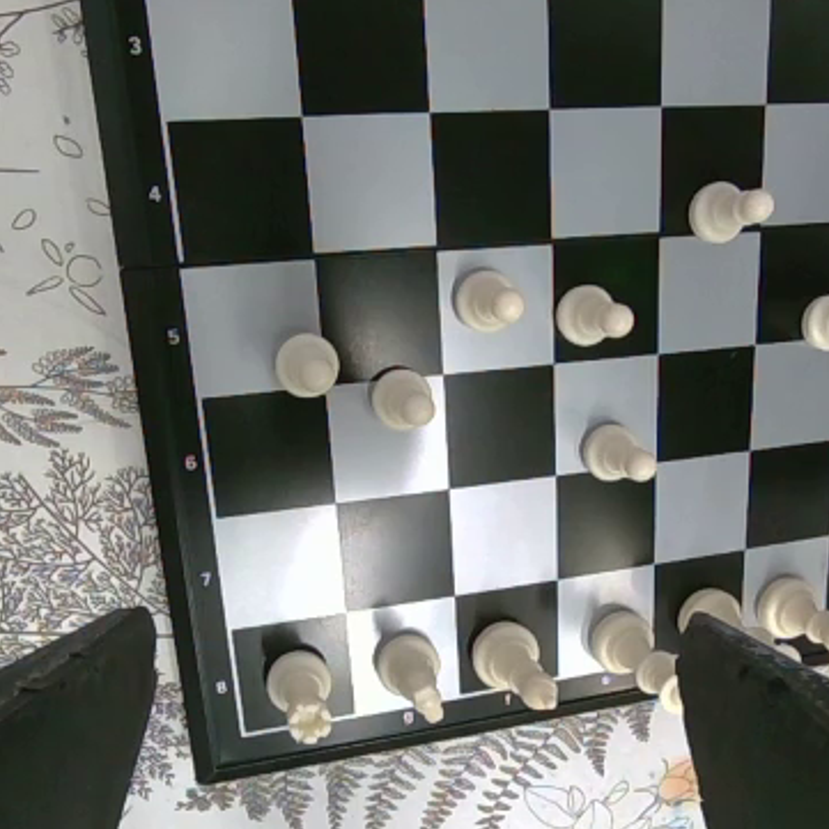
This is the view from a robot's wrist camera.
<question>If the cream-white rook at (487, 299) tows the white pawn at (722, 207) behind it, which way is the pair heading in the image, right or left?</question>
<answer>left</answer>
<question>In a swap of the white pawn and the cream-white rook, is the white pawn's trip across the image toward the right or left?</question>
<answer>left</answer>
